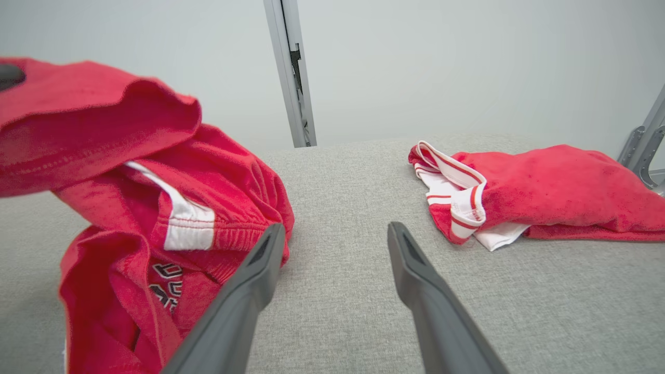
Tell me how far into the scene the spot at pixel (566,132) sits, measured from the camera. 70.3 centimeters.
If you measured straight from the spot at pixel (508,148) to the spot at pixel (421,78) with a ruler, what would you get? 36.0 centimeters.
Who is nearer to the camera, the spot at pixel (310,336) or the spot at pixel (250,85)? The spot at pixel (310,336).
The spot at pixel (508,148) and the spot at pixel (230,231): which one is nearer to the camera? The spot at pixel (230,231).
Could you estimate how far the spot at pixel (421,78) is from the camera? 64.1 centimeters.
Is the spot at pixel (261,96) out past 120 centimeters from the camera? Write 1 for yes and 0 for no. 0
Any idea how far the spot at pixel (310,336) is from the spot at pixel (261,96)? 62.1 centimeters.
